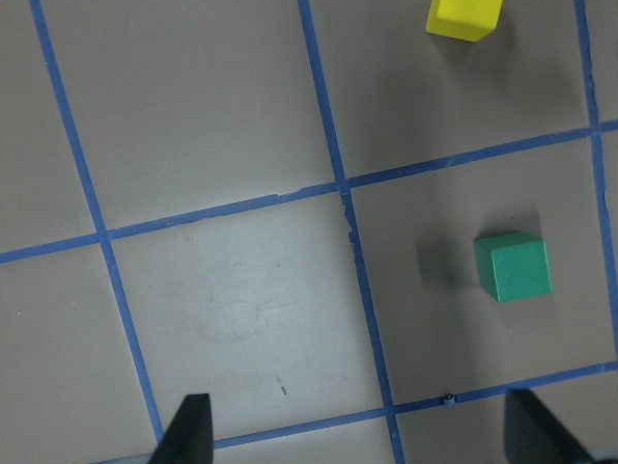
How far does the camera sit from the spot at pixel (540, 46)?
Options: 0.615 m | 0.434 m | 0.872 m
0.434 m
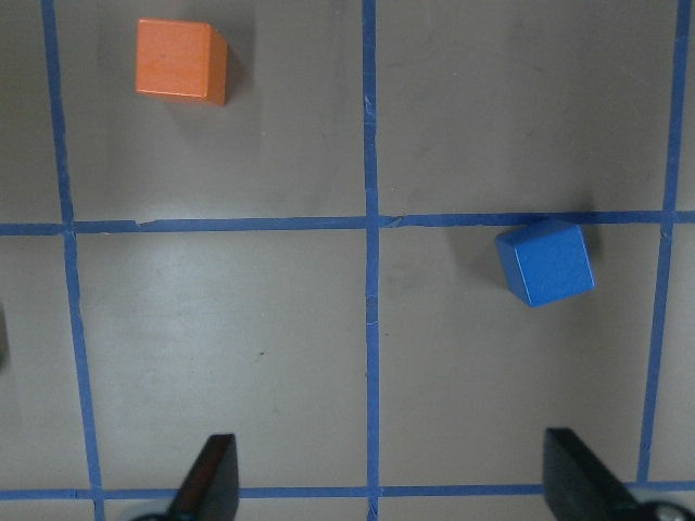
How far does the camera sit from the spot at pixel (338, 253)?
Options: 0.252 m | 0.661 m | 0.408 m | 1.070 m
0.408 m
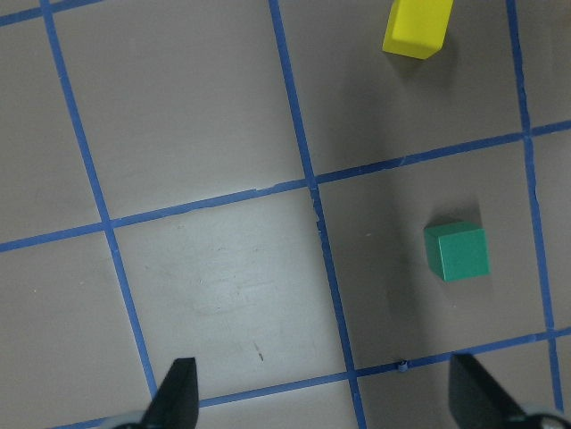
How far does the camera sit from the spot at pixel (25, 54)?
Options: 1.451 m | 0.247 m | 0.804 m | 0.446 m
0.446 m
